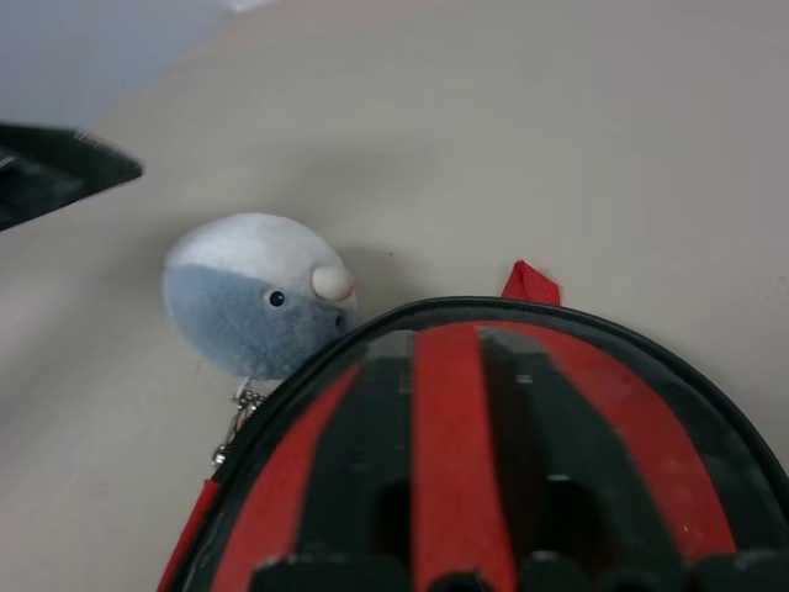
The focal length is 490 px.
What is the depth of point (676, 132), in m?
0.232
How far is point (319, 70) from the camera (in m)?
0.443
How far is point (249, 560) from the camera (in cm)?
13.3
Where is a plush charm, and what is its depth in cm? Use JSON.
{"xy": [253, 296], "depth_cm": 17.5}
